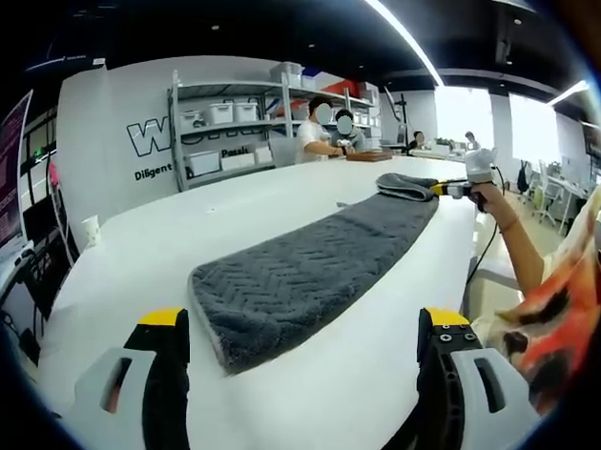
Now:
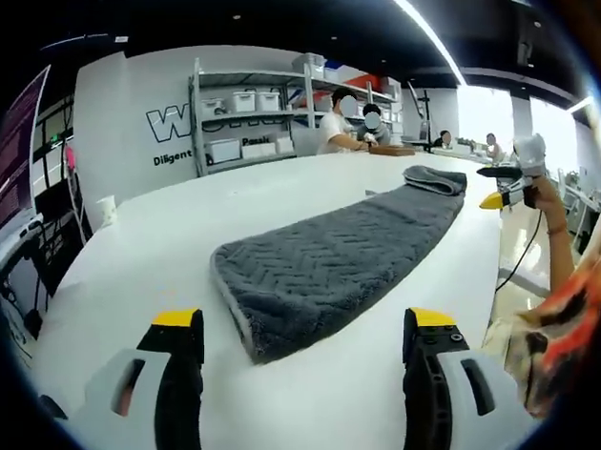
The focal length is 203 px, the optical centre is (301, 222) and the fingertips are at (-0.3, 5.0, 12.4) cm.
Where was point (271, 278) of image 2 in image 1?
[241, 297]
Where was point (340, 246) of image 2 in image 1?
[305, 264]
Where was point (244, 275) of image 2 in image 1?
[216, 295]
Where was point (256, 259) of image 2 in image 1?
[228, 279]
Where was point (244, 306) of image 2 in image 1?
[215, 325]
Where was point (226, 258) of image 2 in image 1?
[201, 280]
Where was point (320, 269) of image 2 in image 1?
[283, 287]
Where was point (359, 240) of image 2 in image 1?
[324, 257]
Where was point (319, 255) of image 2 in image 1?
[284, 273]
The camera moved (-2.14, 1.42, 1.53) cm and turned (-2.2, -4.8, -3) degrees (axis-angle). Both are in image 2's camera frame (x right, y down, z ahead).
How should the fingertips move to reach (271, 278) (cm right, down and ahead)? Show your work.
Match in image 1: (241, 297)
Lens distortion: too large to triangulate
Estimated depth: about 18.0 cm
Right of the camera: about -2.8 cm
Down from the camera: about 5.2 cm
Offset = (right, down, depth) - fingertips = (-2.8, 5.2, 18.0) - (-0.3, 5.0, 12.4) = (-2.5, 0.2, 5.6) cm
Between the fingers? no
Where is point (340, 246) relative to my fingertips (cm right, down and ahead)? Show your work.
Match in image 1: (305, 264)
Lens distortion: small
Corrected for the turn = (305, 264) rotated by (2.2, 4.8, 3) degrees = (320, 257)
Parallax in x = 320 - 340 = -20 px
Pixels from centre = 320 - 301 = 19 px
Depth = (focal length * move right - pixels from centre * move ahead) / parallax = (203 * (-2.14) - 19 * 1.53) / (-20) = (-434.42 - 29.07) / (-20) = -463.49 / (-20) = 23.2 cm
Right of the camera = (x - centre x) * depth / focal length = (340 - 301) * 23.2 / 203 = 4.5 cm
Down from the camera = (y - centre y) * depth / focal length = (246 - 222) * 23.2 / 203 = 2.7 cm
Offset = (right, down, depth) - fingertips = (4.5, 2.7, 23.2) - (-0.3, 5.0, 12.4) = (4.8, -2.3, 10.8) cm
Between the fingers? no
